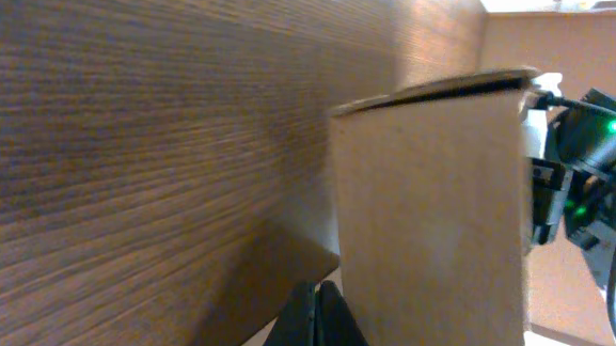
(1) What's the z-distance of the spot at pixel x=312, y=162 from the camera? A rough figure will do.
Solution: About 22 cm.
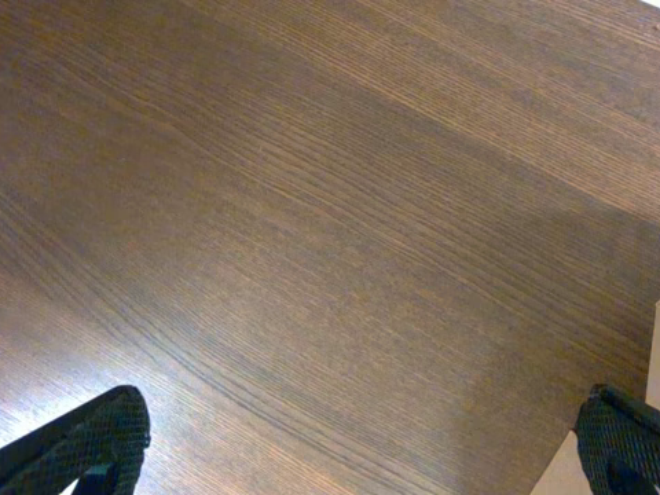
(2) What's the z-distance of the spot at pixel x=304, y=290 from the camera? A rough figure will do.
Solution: About 36 cm.
